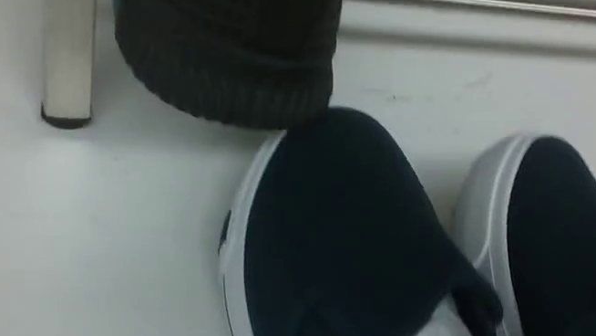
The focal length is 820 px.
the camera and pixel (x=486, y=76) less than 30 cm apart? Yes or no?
no
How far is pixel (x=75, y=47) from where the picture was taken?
36.6 cm
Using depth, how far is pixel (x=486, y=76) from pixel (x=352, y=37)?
8.9 cm
